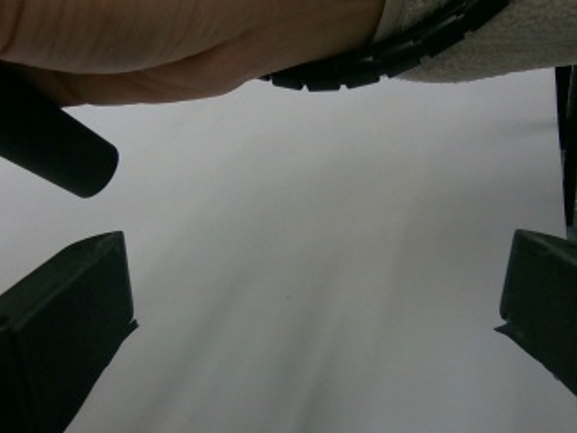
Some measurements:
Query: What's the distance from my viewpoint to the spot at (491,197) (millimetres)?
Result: It's roughly 283 mm from the lens.
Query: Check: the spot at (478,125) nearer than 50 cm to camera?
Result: Yes
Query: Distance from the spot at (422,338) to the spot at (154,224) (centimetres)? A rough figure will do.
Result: It's about 19 cm.
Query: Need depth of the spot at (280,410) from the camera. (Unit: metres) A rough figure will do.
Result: Its depth is about 0.18 m.
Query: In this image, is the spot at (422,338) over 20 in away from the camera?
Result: No
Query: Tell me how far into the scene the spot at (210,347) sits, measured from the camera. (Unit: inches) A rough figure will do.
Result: I'd estimate 8 in.
